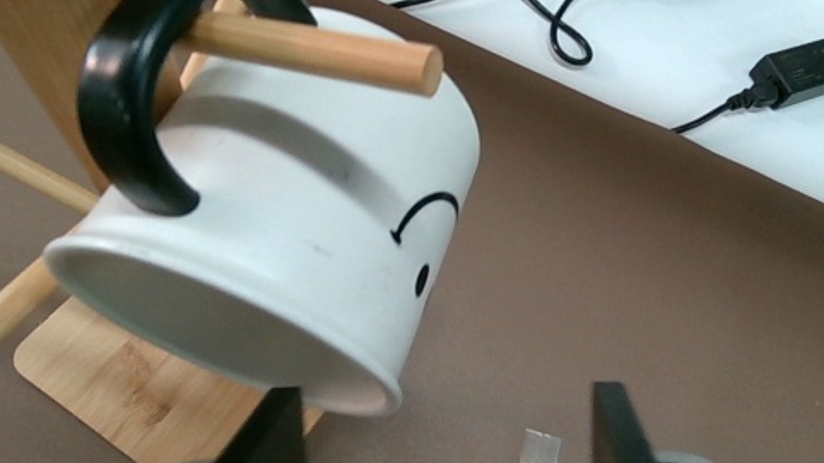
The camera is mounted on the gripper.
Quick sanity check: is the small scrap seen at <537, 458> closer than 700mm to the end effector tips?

Yes

